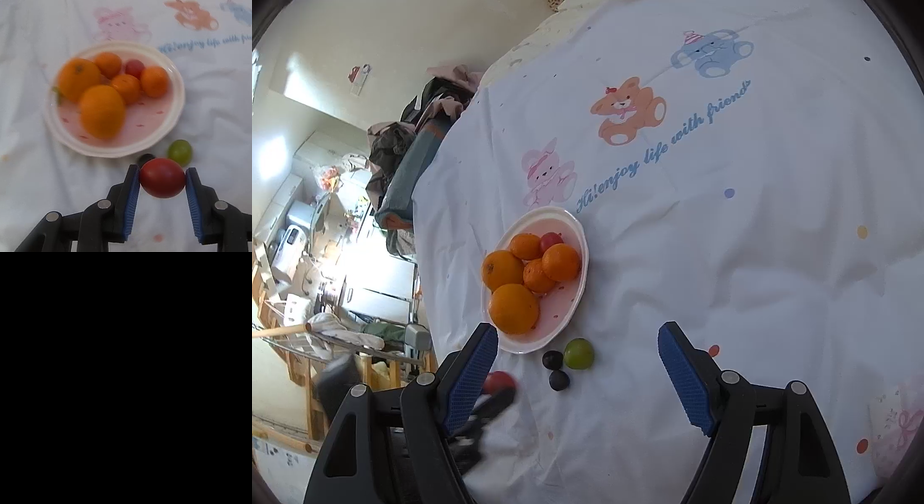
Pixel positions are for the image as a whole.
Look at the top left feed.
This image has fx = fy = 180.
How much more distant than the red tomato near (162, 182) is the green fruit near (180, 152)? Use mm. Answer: about 86 millimetres
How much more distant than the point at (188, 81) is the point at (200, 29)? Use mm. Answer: about 45 millimetres
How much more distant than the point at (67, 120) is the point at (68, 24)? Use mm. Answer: about 91 millimetres
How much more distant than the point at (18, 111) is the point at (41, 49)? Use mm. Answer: about 67 millimetres
